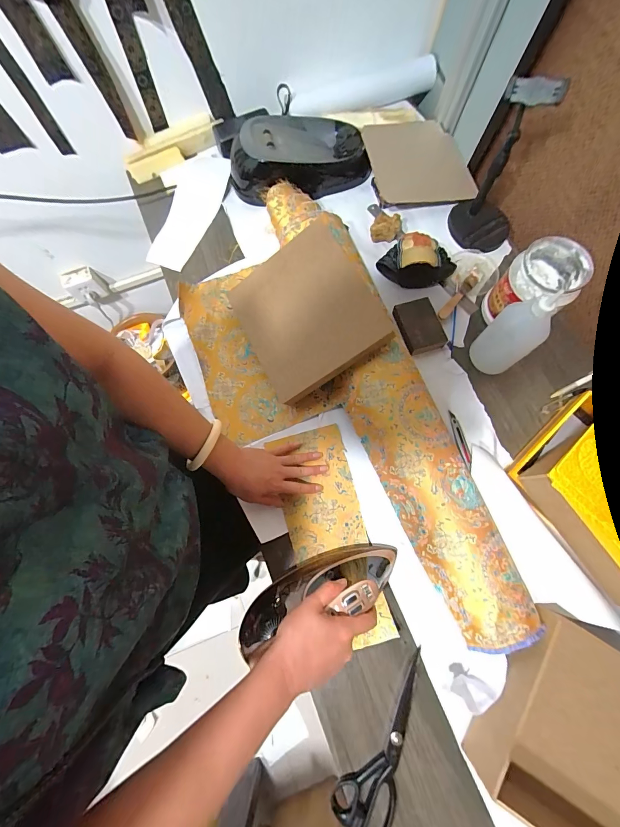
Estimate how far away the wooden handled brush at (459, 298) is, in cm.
66.2
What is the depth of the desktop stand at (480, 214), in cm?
60.5
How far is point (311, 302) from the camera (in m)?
0.575
